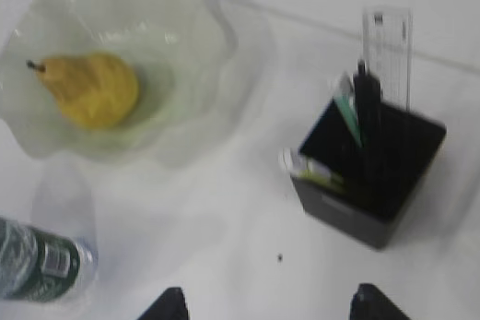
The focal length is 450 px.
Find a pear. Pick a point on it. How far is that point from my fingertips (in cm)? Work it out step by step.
Where the fingertips would meet: at (265, 298), depth: about 12.1 cm
Pear: at (89, 88), depth: about 39.6 cm
Ahead = object depth - fingertip depth = 39.6 - 12.1 = 27.5 cm
Right of the fingertips: about -15.5 cm
Down from the fingertips: about -12.6 cm
Total distance = sqrt(ahead^2 + right^2 + down^2) = sqrt(27.5^2 + (-15.5)^2 + (-12.6)^2) = 34.0 cm
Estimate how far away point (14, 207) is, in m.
0.446
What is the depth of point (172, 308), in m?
0.101
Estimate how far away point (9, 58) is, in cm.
44.2
